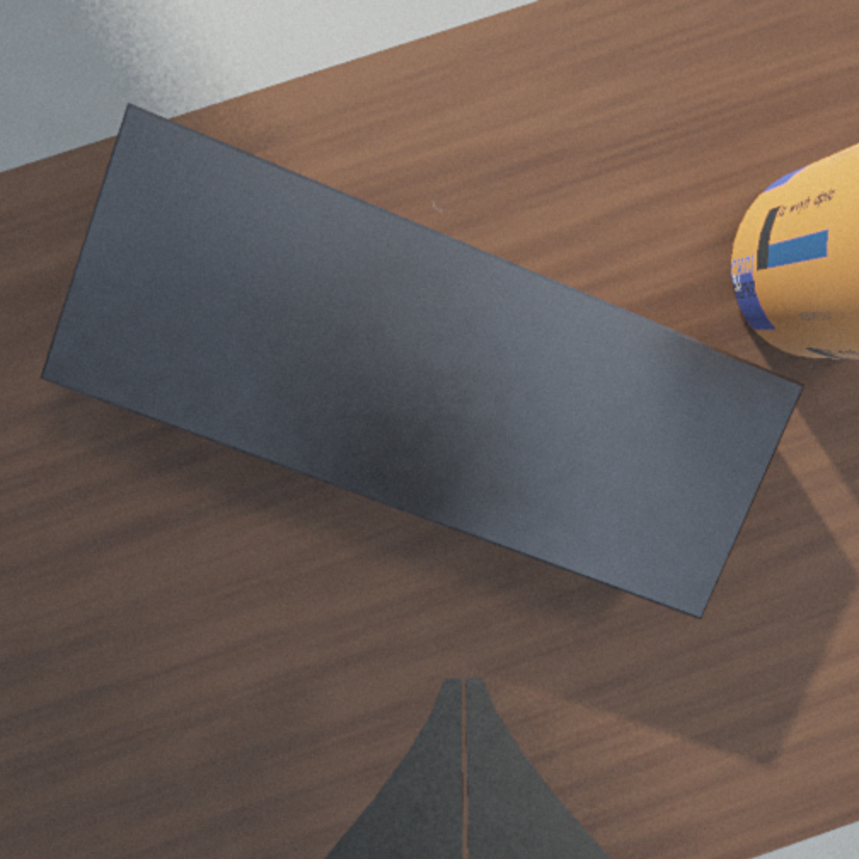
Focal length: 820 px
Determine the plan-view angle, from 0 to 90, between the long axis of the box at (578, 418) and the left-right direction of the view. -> 21 degrees.
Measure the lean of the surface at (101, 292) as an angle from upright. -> 90 degrees.
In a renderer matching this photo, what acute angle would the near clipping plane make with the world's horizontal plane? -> 6 degrees.
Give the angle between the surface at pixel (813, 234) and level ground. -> 90 degrees.
